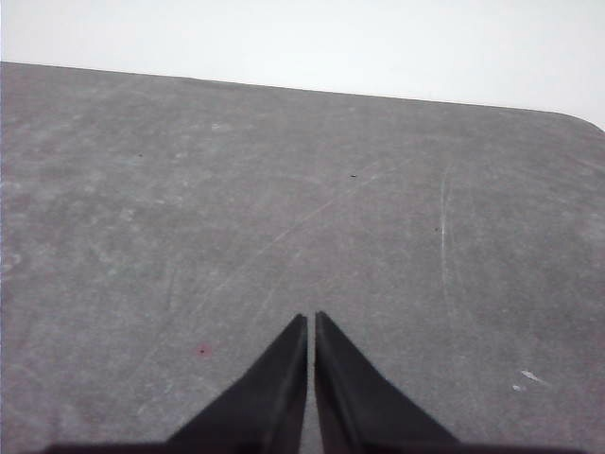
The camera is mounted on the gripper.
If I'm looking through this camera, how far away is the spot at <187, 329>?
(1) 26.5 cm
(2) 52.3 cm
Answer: (1)
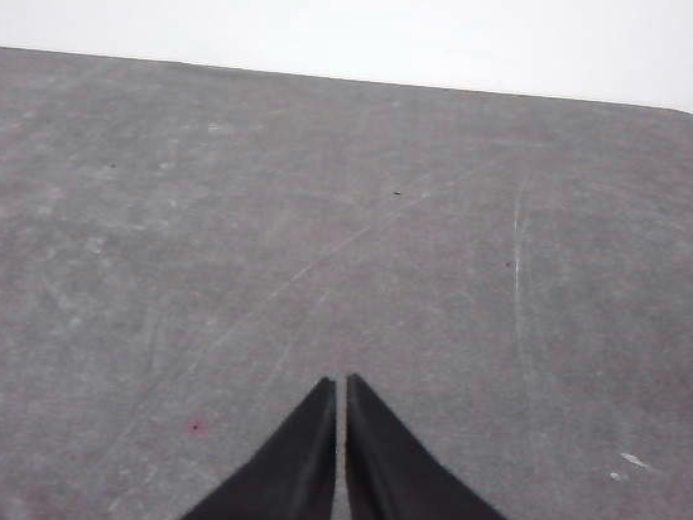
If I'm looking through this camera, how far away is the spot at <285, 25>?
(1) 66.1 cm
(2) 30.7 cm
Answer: (1)
